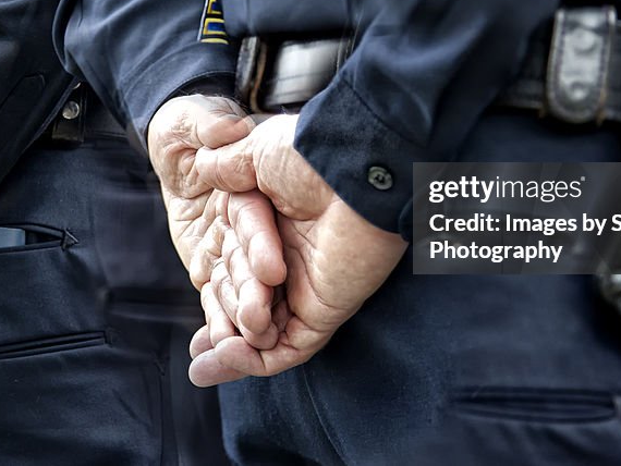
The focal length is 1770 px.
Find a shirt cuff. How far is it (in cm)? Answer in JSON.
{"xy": [360, 156], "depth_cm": 113.8}
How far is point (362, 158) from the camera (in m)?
1.137
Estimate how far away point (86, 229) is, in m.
1.692
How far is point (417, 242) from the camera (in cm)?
115.7
